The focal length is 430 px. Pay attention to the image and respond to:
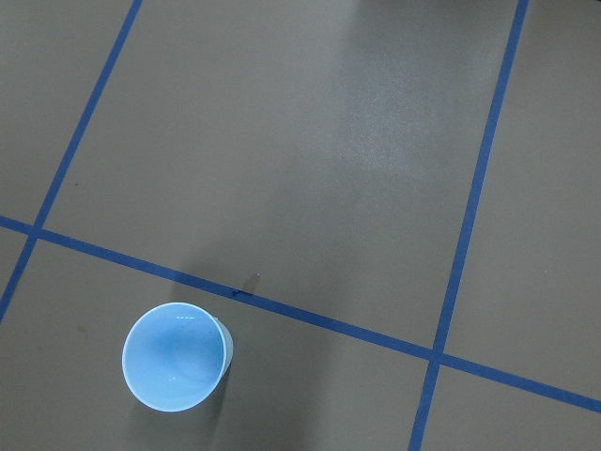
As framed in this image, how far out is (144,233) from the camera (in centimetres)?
41.8

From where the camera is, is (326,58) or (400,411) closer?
(400,411)

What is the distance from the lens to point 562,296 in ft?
1.272

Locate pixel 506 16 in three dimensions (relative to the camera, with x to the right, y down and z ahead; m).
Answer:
(0.213, -0.215, 0.447)

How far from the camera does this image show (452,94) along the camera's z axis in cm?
43.2

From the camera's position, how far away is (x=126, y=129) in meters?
0.441

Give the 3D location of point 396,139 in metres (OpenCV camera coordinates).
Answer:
(0.094, -0.083, 0.425)

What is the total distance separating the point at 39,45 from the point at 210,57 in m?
0.190

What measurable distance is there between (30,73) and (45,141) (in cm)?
8.2

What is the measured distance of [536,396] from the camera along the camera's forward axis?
0.372 m

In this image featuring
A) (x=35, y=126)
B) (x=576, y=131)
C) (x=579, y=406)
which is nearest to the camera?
(x=579, y=406)

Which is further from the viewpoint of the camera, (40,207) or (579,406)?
(40,207)

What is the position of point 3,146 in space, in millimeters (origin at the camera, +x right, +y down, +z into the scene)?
(-306, -80, 444)

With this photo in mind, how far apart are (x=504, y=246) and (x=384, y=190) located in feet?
0.397

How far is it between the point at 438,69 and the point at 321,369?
0.315 metres

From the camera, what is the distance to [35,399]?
1.281 ft

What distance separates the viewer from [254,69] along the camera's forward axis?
44.8 centimetres

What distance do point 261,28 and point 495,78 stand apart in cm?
24.5

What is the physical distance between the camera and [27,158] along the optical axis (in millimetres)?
440

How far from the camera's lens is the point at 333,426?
37.4cm

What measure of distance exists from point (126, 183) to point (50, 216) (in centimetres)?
8.1

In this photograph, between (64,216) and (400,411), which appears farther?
(64,216)

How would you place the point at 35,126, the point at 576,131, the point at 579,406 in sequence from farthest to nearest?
the point at 35,126
the point at 576,131
the point at 579,406
